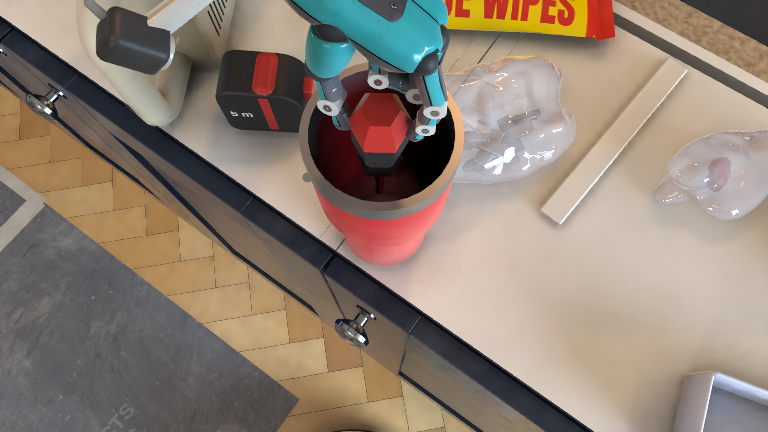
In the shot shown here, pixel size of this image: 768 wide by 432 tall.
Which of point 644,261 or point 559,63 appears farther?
point 559,63

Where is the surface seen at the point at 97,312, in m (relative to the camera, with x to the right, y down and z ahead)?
(-0.663, 0.223, 1.346)

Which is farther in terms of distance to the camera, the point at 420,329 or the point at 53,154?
the point at 53,154

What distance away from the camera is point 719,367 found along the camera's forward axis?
1.502 ft

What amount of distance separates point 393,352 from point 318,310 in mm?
264

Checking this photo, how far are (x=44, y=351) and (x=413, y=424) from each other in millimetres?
849

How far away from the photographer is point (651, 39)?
1.846ft

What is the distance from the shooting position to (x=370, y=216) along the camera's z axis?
0.323 meters

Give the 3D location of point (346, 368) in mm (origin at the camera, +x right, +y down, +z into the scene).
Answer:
(-84, 342, 1304)

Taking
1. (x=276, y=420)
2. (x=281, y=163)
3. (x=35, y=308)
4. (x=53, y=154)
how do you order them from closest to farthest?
1. (x=281, y=163)
2. (x=276, y=420)
3. (x=35, y=308)
4. (x=53, y=154)

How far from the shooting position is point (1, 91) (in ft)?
5.027

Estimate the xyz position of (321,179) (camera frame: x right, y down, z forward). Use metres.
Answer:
(-0.034, -0.020, 0.318)

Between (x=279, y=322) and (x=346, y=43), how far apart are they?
1.176 metres

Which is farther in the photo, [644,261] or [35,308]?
[35,308]

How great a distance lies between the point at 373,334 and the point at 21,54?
0.464 metres

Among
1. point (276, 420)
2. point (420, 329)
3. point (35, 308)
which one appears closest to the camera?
point (420, 329)

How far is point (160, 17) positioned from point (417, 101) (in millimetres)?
123

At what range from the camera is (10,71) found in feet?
2.975

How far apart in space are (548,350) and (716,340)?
135mm

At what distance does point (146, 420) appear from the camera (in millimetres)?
1271

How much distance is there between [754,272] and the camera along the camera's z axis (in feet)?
1.579

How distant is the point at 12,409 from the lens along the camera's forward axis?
4.203ft

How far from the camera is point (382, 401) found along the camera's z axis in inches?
50.44
